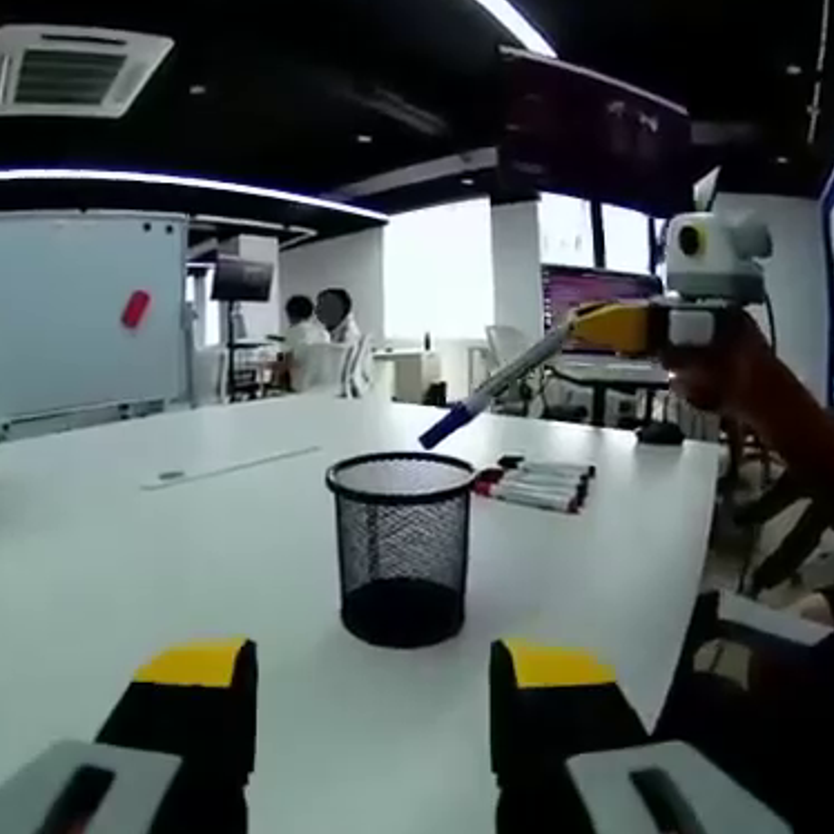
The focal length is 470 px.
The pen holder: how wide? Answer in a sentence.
The breadth of the pen holder is about 2.9 in.
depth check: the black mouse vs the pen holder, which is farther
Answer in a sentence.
In this photo, of the black mouse and the pen holder, the more distant one is the black mouse.
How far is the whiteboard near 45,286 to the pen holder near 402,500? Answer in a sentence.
Taking depth into account, the whiteboard near 45,286 and the pen holder near 402,500 are 52.8 in apart.
